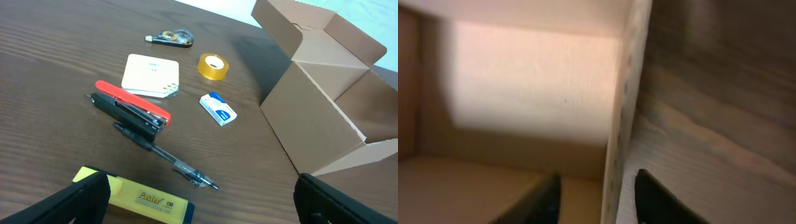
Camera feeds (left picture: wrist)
Quick check: fingertips to the tape roll at x=212, y=66, along the approach axis, how far? Tell me briefly. -> Looks like 29.1 cm.
Quick one: gripper-relative move to the yellow highlighter at x=139, y=200, all three components? Reply in plain English. -> 5.6 cm left, 8.6 cm down and 6.2 cm forward, relative to the hand.
In the approach direction, what's the distance between the fingertips and the pen at x=174, y=163? Tell me briefly. -> Around 11.3 cm forward.
